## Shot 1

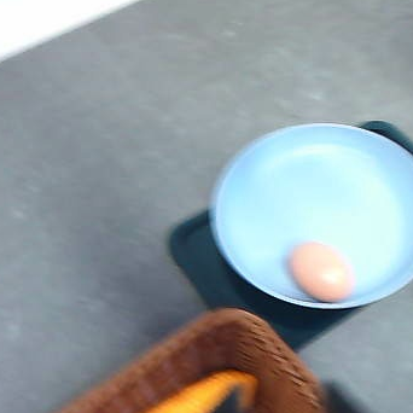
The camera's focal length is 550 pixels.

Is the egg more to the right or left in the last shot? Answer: right
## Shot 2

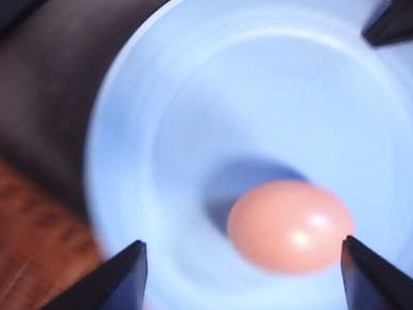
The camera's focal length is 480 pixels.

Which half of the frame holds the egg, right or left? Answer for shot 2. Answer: right
